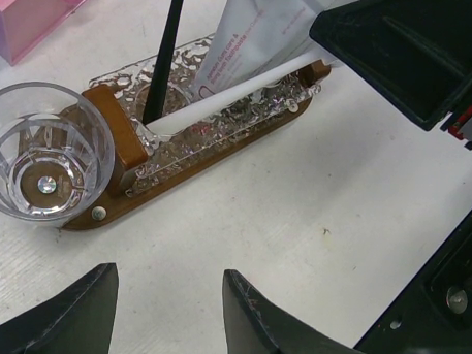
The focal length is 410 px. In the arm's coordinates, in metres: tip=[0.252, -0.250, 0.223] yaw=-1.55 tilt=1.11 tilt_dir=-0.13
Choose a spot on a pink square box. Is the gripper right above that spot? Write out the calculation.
Pink square box: pixel (14, 10)
Where the gripper would land: (104, 296)
Offset right in the image ≈ -0.084 m
Offset up in the image ≈ 0.201 m
Image right, in the arm's axes = (cos(yaw), sin(yaw)) = (cos(-1.55), sin(-1.55)) = (0.021, -1.000)
Image up, in the arm's axes = (-sin(yaw), cos(yaw)) = (1.000, 0.021)
Move = offset right × image right + offset up × image up = -0.084 × (0.021, -1.000) + 0.201 × (1.000, 0.021) = (0.199, 0.088) m
New position = tip + move = (0.252, -0.250) + (0.199, 0.088) = (0.451, -0.162) m
Length of the move = √(0.199² + 0.088²) = 0.218 m
Lined up (within 0.02 m)? 0.218 ≥ 0.02, so no
